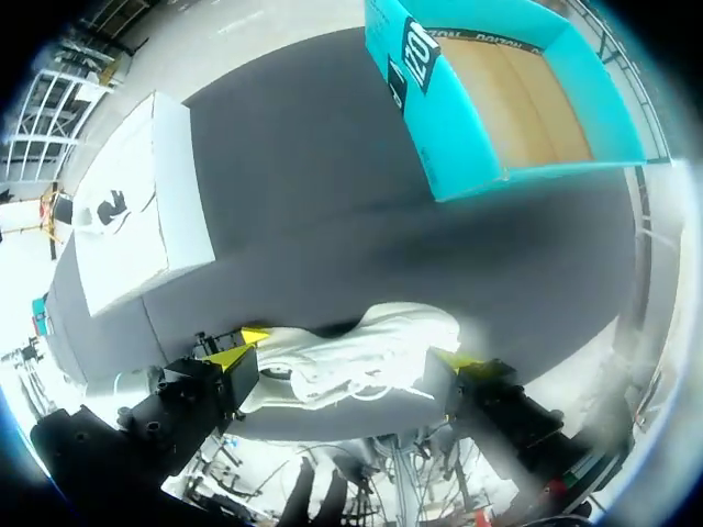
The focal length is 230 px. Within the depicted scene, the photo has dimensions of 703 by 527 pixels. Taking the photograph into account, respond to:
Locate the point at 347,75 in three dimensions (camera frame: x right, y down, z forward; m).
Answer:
(0.005, -0.275, 0.251)

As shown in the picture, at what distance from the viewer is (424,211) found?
274mm

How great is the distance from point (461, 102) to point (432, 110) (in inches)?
2.22

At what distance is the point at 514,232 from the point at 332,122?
0.30 metres

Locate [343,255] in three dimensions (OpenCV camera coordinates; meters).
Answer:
(-0.001, -0.014, 0.293)

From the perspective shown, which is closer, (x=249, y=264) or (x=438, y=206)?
(x=438, y=206)

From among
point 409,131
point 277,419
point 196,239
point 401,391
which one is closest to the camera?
point 409,131

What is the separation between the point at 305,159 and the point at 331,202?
68mm

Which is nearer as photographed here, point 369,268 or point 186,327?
point 369,268

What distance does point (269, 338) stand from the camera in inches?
11.56

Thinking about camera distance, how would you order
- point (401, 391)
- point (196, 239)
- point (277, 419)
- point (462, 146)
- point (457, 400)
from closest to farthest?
point (457, 400), point (462, 146), point (196, 239), point (401, 391), point (277, 419)

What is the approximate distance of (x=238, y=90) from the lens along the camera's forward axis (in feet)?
0.88

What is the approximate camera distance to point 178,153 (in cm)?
25.5

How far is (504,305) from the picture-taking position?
0.928ft

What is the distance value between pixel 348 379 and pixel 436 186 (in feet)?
0.77

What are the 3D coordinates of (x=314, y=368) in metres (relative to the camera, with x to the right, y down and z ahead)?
(-0.030, 0.103, 0.217)

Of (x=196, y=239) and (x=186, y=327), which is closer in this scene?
(x=196, y=239)

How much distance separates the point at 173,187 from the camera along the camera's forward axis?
0.796ft

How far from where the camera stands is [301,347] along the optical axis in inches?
10.23

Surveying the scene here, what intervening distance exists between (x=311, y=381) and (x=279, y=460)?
2057mm

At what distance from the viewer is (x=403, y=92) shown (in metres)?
0.21

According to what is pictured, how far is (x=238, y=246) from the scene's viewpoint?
306 millimetres

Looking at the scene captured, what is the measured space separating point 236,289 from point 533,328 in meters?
0.48
